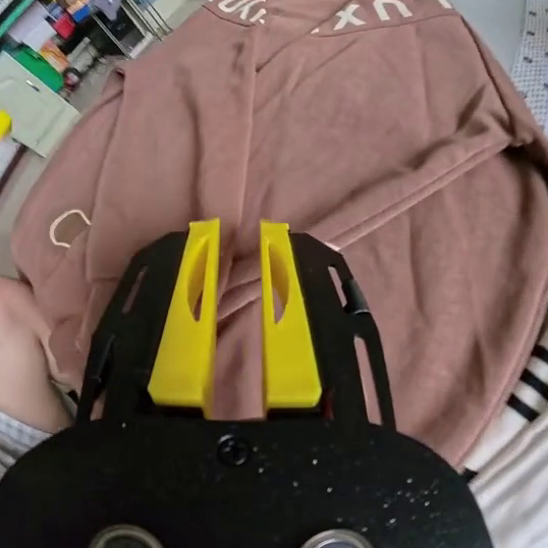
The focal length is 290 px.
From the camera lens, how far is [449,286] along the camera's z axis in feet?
0.619

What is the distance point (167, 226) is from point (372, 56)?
0.282m

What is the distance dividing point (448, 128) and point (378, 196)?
0.097m

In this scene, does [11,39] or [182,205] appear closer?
[182,205]

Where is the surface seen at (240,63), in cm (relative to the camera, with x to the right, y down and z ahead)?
(-3.5, -25.7, 29.0)

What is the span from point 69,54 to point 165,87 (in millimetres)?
2535

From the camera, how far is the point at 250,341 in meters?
0.223

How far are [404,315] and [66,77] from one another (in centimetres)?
306.2

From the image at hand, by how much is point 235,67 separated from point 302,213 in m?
0.218

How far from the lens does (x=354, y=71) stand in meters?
0.246

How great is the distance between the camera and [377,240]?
0.210 meters

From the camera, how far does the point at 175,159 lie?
0.268m

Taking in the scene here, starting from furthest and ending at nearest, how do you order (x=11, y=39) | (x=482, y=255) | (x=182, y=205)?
(x=11, y=39)
(x=182, y=205)
(x=482, y=255)

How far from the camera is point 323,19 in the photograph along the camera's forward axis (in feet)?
0.939

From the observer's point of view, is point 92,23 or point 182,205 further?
point 92,23

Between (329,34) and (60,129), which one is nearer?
(329,34)

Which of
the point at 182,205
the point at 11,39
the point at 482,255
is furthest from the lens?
the point at 11,39

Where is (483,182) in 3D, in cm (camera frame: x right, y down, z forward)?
(17.1, -6.5, 19.0)

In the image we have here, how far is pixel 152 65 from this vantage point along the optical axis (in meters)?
0.354

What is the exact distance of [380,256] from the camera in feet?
0.682

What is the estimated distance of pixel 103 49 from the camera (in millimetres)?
1672

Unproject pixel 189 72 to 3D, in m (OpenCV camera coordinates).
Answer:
(-0.107, -0.266, 0.308)

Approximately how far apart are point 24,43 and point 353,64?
2.646m
